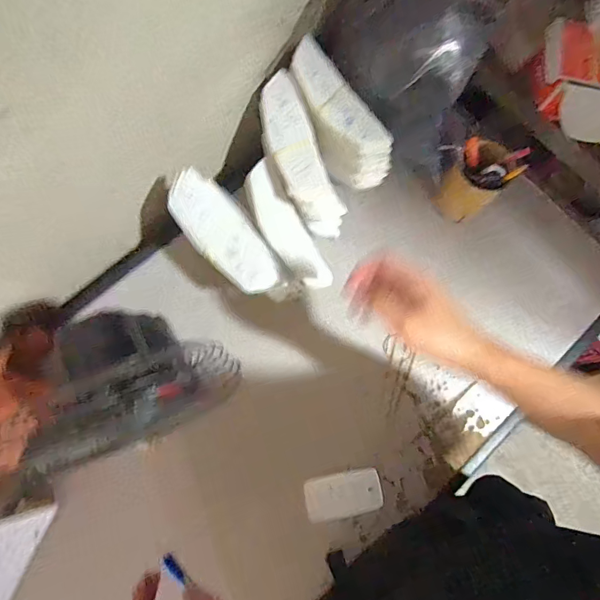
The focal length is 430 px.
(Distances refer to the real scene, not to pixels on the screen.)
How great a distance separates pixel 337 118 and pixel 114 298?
39.8 centimetres

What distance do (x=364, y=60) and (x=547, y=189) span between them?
0.357 meters

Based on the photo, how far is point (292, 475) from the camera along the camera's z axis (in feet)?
2.022

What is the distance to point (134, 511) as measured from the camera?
568 mm

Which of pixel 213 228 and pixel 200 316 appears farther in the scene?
pixel 200 316

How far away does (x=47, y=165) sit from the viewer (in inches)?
18.56

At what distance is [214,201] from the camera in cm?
55.2

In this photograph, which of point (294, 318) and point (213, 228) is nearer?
point (213, 228)

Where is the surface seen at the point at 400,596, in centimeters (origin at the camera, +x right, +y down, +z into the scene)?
(12.9, 37.8, 53.7)

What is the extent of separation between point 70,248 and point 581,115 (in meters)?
0.741

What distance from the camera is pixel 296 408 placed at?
2.115 ft

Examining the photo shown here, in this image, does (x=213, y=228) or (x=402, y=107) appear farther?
(x=402, y=107)

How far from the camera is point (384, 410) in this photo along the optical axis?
0.624m

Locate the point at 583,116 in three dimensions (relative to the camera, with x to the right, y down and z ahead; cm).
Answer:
(39.7, -25.7, 59.1)

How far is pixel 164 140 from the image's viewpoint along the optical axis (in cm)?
58.9

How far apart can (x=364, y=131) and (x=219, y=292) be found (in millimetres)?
308

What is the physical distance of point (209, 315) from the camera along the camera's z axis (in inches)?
25.34

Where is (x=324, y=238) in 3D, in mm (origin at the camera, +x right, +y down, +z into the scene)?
(38, -94, 654)

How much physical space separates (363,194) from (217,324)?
0.304 m

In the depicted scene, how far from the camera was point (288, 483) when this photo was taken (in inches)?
24.11

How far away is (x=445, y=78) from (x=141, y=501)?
2.247 ft
